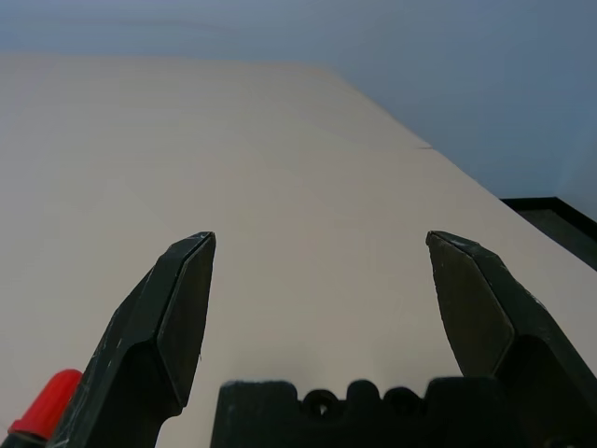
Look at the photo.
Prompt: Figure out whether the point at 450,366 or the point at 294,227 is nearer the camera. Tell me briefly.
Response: The point at 450,366, I think.

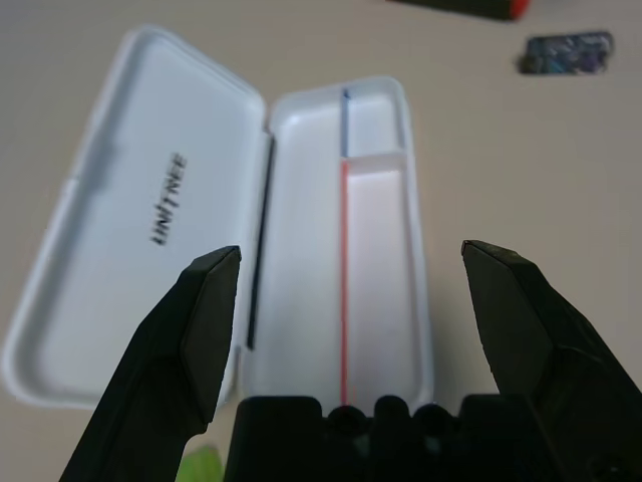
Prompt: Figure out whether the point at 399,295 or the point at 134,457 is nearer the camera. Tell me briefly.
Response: The point at 134,457, I think.

